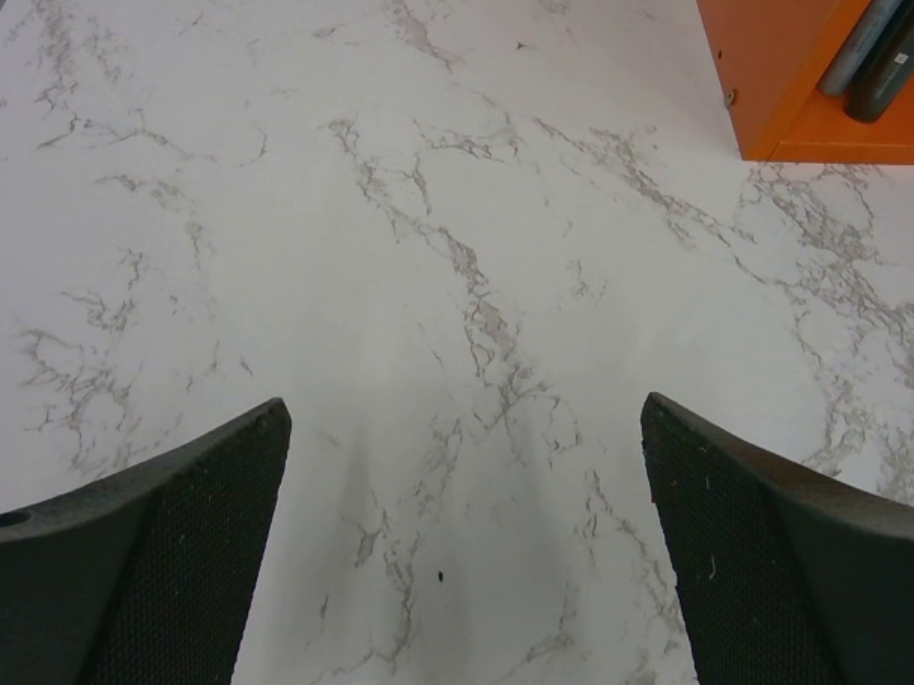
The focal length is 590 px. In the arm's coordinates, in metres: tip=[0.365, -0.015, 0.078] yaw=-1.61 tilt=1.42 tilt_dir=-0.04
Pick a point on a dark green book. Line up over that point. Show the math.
Dark green book: at (910, 35)
Where the gripper would land: (464, 486)
Offset right in the picture ≈ 0.184 m
Offset up in the picture ≈ 0.170 m
Picture right, in the arm's axes = (cos(yaw), sin(yaw)) = (cos(-1.61), sin(-1.61)) = (-0.039, -0.999)
Picture up, in the arm's axes = (-sin(yaw), cos(yaw)) = (0.999, -0.039)
Move = offset right × picture right + offset up × picture up = 0.184 × (-0.039, -0.999) + 0.170 × (0.999, -0.039) = (0.163, -0.190) m
Target = tip + move = (0.365, -0.015) + (0.163, -0.190) = (0.528, -0.205) m
Distance to move = √(0.163² + (-0.190)²) = 0.250 m
Already lined up (within 0.02 m)? 0.250 ≥ 0.02, so no
